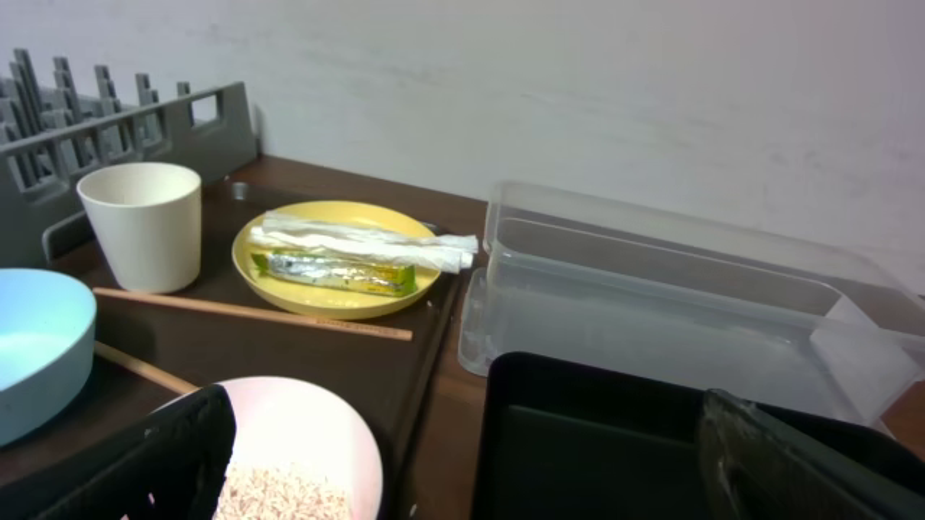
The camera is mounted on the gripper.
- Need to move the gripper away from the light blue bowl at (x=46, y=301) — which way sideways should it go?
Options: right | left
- right
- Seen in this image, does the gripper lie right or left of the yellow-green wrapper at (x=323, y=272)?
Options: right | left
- right
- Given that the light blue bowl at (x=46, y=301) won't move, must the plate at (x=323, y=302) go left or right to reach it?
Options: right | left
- left
